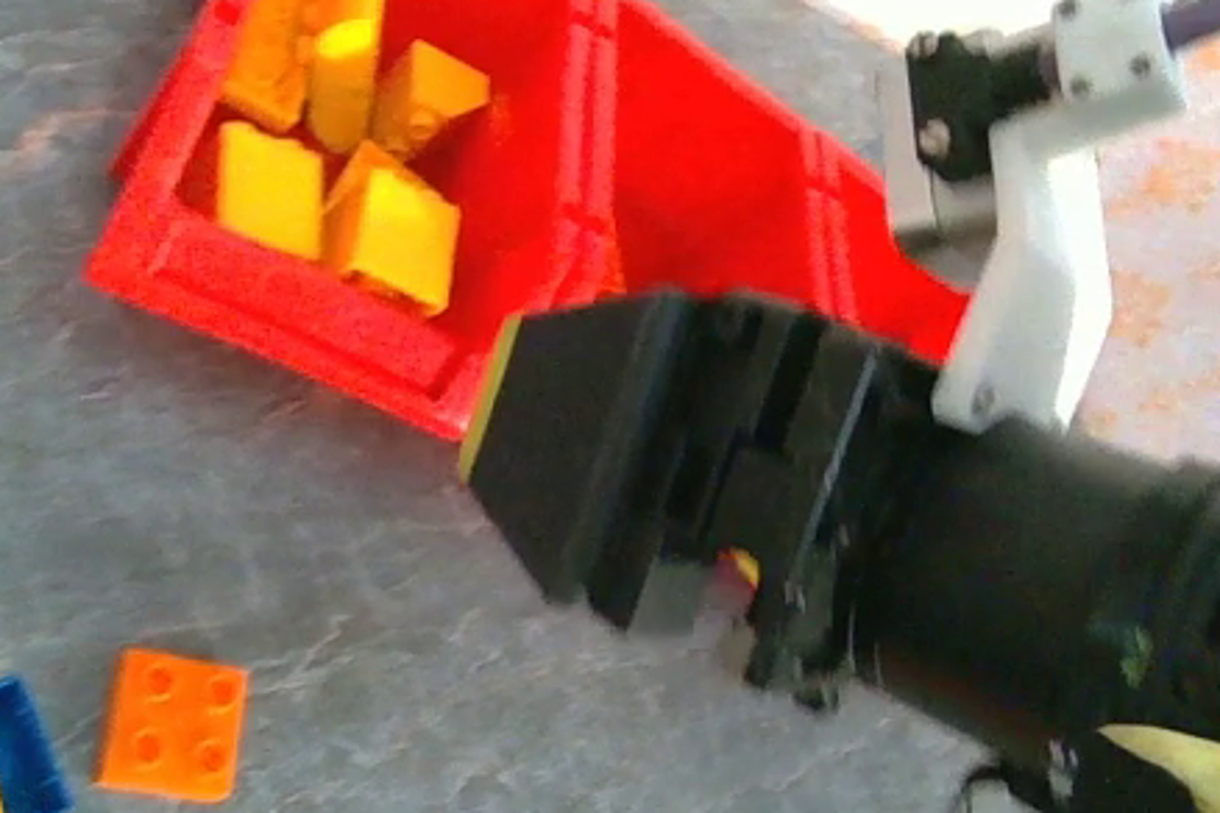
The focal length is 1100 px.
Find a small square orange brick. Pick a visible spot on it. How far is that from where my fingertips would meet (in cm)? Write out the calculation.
Where the fingertips would meet: at (526, 789), depth ~ 9.4 cm
Small square orange brick: at (171, 725), depth ~ 26.4 cm
Forward = object depth - fingertip depth = 26.4 - 9.4 = 17.0 cm
Right of the fingertips ~ -8.4 cm
Down from the fingertips ~ 4.8 cm
Total distance = sqrt(forward**2 + right**2 + down**2) = sqrt(17.0**2 + (-8.4)**2 + 4.8**2) = 19.6 cm
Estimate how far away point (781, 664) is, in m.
0.17
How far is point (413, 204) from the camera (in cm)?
33.2
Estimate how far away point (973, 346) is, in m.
0.18
